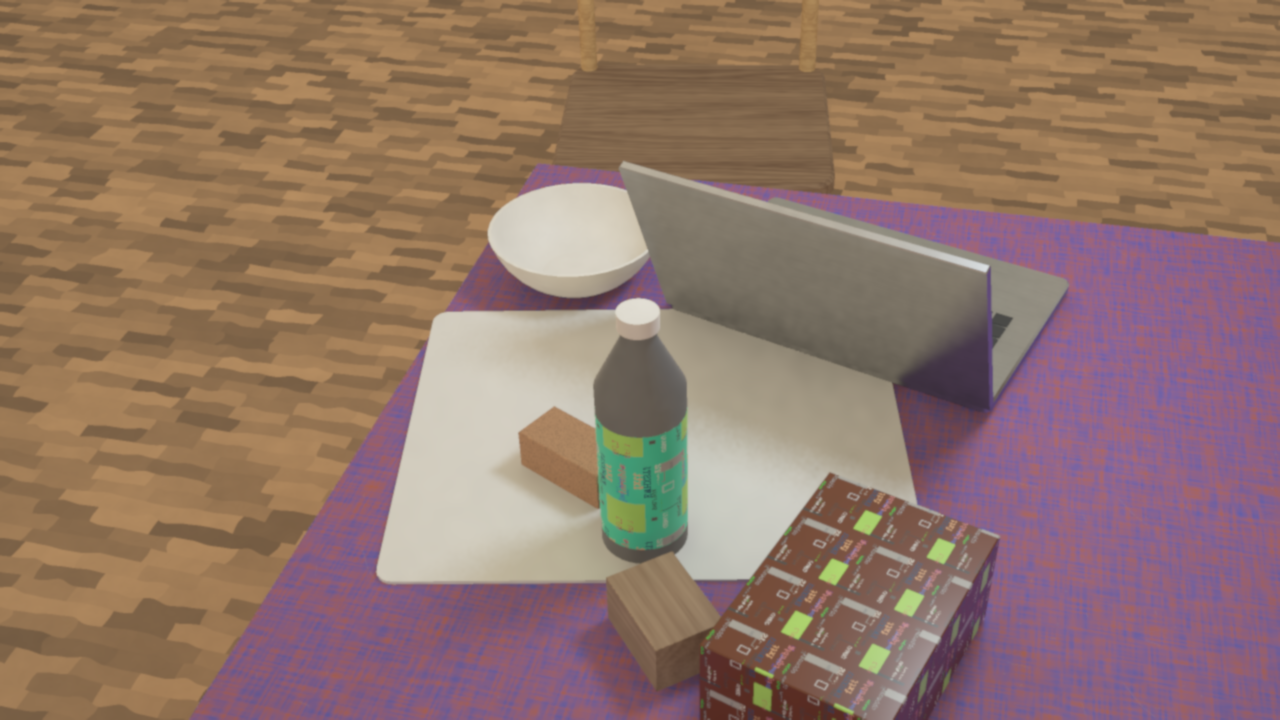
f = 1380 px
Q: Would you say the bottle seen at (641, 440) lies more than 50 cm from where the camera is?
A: Yep
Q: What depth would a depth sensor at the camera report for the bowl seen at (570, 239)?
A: 138.2 cm
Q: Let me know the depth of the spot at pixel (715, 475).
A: 111.0 cm
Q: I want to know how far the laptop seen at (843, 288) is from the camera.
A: 111.0 cm
